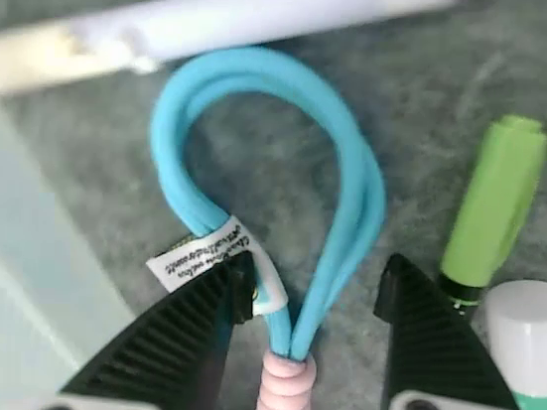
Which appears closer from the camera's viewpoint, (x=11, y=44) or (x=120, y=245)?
(x=11, y=44)

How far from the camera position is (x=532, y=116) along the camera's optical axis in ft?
0.361

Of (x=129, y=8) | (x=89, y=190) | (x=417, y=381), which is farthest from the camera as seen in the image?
(x=89, y=190)

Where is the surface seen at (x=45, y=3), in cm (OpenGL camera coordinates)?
(-5.6, 5.0, -11.1)

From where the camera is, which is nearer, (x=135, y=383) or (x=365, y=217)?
(x=135, y=383)

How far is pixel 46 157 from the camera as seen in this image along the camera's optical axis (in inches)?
5.07

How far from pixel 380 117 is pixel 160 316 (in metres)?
0.073

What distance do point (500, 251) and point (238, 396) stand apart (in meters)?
0.099

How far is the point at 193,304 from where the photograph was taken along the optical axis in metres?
0.108

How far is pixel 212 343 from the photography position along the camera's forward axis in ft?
0.331

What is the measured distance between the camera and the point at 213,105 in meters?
0.120

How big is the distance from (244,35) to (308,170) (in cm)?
4.0

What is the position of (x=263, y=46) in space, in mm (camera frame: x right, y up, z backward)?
(-2, 40, -112)

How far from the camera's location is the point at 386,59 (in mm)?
109

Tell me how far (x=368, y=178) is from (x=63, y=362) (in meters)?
0.117

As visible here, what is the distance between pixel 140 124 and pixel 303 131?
0.044 m

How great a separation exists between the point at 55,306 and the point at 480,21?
14.5 cm

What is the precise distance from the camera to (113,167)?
12.8cm

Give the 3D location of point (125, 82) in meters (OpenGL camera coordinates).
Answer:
(-0.039, 0.032, -0.119)

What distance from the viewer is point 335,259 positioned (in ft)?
0.402

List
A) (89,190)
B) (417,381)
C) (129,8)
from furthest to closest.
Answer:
(89,190)
(129,8)
(417,381)

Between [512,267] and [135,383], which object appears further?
[512,267]

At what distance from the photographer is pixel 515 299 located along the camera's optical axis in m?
0.123
